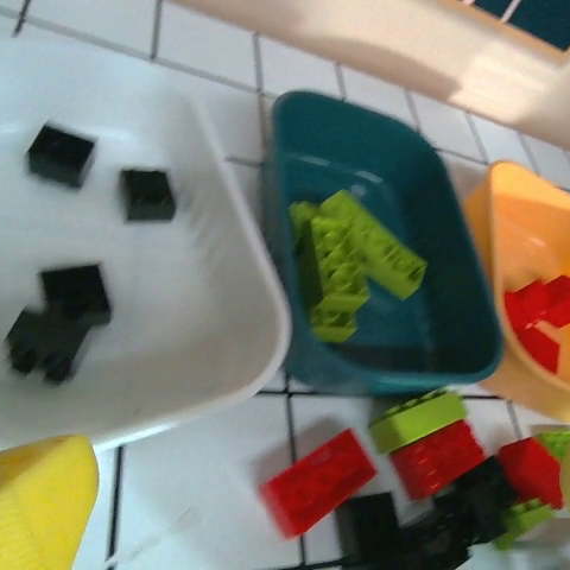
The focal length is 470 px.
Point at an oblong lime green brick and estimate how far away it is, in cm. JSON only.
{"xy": [413, 420], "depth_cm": 30.1}
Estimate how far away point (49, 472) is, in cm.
8.0
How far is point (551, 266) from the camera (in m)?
0.52
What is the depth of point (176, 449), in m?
0.26
